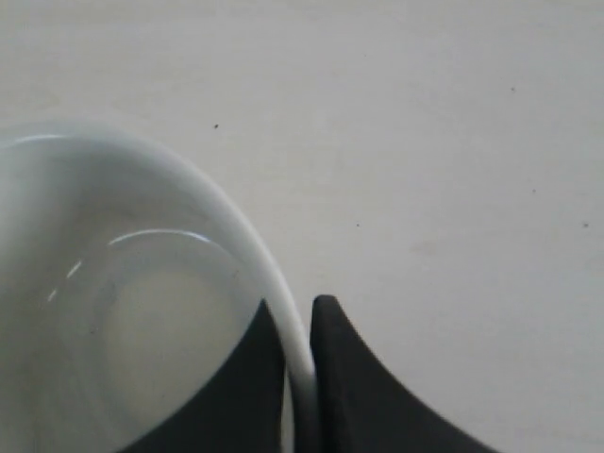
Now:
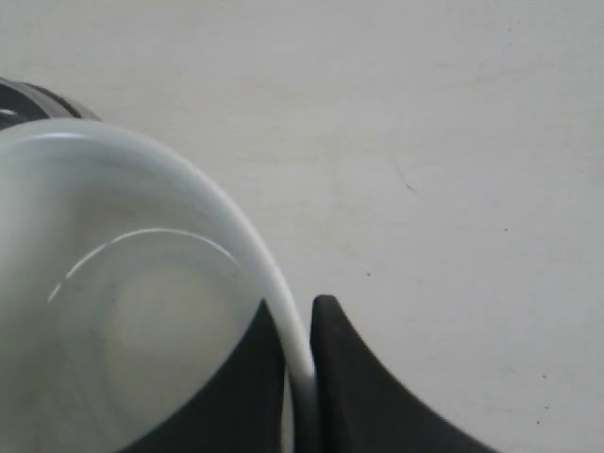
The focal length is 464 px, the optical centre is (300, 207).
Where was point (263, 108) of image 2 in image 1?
out of view
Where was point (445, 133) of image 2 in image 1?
out of view
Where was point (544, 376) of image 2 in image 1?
out of view
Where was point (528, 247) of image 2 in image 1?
out of view
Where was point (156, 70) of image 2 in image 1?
out of view
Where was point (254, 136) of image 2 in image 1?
out of view
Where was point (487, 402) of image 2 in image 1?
out of view
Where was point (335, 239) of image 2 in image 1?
out of view
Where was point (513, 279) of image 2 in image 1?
out of view
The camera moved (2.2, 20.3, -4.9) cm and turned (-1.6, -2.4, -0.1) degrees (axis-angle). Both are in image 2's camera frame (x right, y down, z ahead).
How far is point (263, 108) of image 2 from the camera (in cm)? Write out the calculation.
Same point in image 1: out of view, so can't triangulate
Estimated depth ≈ 25.7 cm
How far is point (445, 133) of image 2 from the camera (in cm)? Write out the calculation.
Same point in image 1: out of view, so can't triangulate
Estimated depth ≈ 22.9 cm
